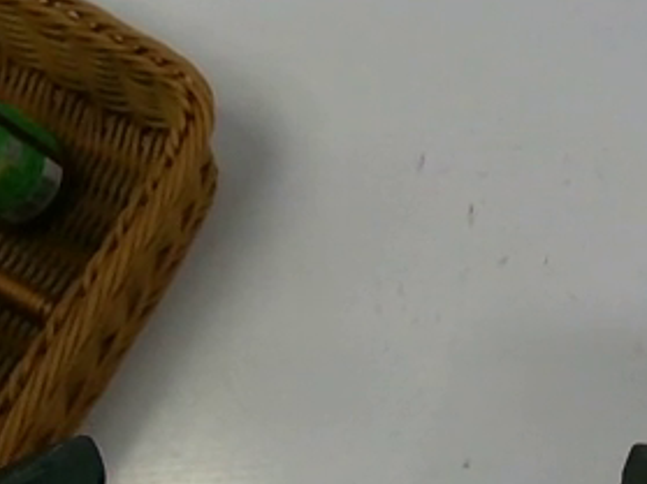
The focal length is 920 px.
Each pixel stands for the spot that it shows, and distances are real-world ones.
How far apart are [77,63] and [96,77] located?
0.035 ft

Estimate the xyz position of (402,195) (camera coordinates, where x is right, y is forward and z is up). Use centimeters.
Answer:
(3.9, 45.1, 2.2)

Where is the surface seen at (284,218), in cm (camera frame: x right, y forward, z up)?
(-1.9, 45.3, 1.0)

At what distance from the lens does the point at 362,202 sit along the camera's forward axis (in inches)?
17.78

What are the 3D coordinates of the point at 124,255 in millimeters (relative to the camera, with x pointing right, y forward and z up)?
(-82, 385, -7)

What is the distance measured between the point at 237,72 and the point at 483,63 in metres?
0.13

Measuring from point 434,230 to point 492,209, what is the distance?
30mm

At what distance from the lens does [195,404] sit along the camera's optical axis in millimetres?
421

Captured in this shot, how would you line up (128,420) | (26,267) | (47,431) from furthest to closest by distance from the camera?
(26,267)
(128,420)
(47,431)

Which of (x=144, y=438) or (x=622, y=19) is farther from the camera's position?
(x=622, y=19)

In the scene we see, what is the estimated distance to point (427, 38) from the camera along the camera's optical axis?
48.4 centimetres

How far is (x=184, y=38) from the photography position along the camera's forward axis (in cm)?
49.9

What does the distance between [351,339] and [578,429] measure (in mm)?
112

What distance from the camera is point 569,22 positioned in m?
0.48

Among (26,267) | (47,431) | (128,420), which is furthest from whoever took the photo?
(26,267)

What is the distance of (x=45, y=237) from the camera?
457 mm

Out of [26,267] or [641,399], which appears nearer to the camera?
[641,399]

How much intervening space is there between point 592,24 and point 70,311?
0.30m

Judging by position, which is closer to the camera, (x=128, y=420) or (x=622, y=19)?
(x=128, y=420)

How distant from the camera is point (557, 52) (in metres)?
0.47

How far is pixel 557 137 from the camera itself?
45.4 cm

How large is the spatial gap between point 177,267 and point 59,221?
65 mm

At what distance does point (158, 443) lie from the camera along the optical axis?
0.42 m
